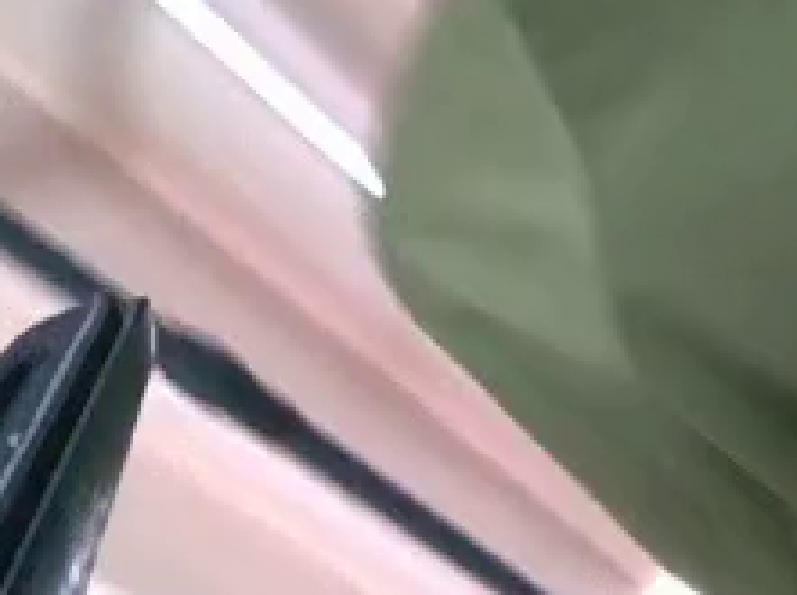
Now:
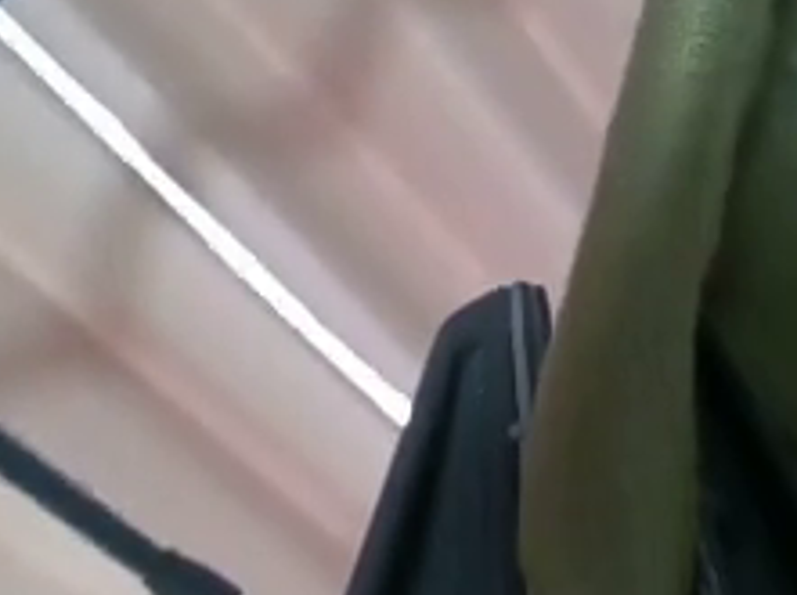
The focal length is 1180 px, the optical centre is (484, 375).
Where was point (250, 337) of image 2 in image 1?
[242, 130]
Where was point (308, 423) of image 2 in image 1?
[308, 222]
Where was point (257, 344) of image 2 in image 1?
[250, 138]
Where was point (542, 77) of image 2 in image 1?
out of view
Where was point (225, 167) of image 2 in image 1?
out of view
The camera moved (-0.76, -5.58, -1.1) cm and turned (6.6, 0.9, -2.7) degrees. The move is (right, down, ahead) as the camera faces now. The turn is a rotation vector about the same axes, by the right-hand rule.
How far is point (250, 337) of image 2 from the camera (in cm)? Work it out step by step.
In image 1: (242, 130)
Lens distortion: small
With the camera's turn undone = (242, 130) rotated by (-6.6, -0.9, 2.7) degrees = (236, 257)
Disparity in y = 257 − 337 = -80 px
Pixels from centre = 257 − 375 = -118 px
Depth = (focal length × move down − pixels from centre × move ahead) / disparity = (1180 × (-5.58) − (-118) × (-1.1)) / (-80) = (-6584.4 − 129.8) / (-80) = -6714.2 / (-80) = 83.9 cm
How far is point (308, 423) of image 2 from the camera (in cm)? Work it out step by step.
In image 1: (308, 222)
Lens distortion: small
With the camera's turn undone = (308, 222) rotated by (-6.6, -0.9, 2.7) degrees = (295, 350)
Disparity in y = 350 − 423 = -73 px
Pixels from centre = 350 − 375 = -25 px
Depth = (focal length × move down − pixels from centre × move ahead) / disparity = (1180 × (-5.58) − (-25) × (-1.1)) / (-73) = (-6584.4 − 27.5) / (-73) = -6611.9 / (-73) = 90.6 cm
